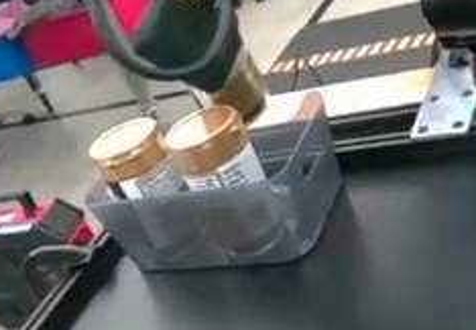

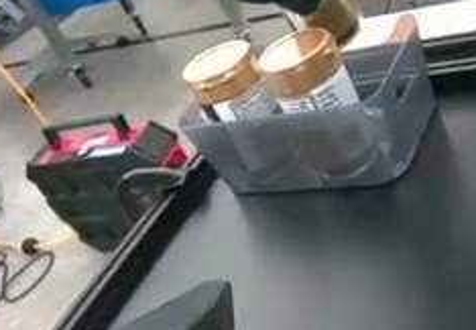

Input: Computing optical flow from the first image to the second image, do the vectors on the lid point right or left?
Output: Right
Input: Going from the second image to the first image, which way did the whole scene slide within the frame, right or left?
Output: Left
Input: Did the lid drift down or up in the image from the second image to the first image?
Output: Down
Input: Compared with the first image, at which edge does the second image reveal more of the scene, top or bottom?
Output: Bottom
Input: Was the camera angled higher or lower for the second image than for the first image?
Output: Lower
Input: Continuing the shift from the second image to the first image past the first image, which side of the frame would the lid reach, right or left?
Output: Left
